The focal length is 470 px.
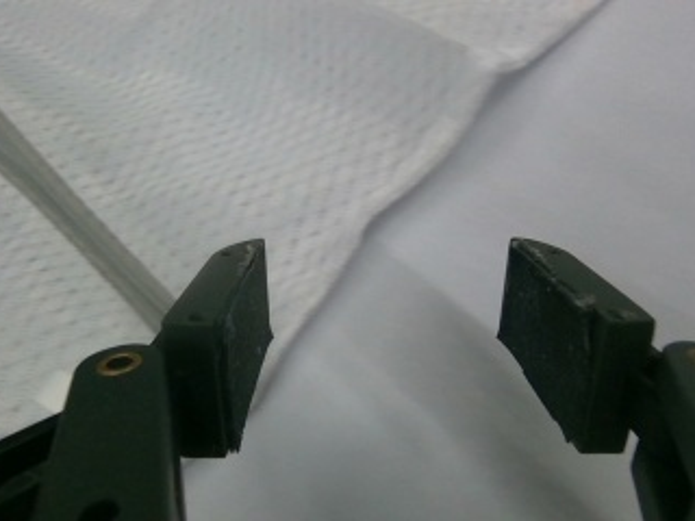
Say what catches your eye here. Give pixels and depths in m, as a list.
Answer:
- bag (170, 140): 0.192 m

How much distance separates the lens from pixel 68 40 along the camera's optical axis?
0.240m

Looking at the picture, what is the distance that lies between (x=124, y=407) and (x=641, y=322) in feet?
0.247

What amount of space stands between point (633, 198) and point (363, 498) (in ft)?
0.387

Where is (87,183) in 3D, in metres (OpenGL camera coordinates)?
(-0.103, 0.031, -0.190)

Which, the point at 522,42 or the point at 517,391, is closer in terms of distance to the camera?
the point at 517,391

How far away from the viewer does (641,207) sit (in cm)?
14.1

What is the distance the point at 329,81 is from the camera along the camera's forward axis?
0.191 m

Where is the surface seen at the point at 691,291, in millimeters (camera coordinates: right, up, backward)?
(94, -9, -126)

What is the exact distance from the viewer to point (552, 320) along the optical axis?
84 millimetres

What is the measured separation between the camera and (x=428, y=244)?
0.149 meters

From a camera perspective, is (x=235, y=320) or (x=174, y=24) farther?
(x=174, y=24)

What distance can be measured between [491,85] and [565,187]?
5.2 cm

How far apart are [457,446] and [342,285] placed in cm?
5.7

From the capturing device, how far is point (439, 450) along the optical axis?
119mm

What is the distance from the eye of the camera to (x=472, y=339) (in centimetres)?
13.2

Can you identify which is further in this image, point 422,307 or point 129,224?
point 129,224

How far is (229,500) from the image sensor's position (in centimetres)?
12.4
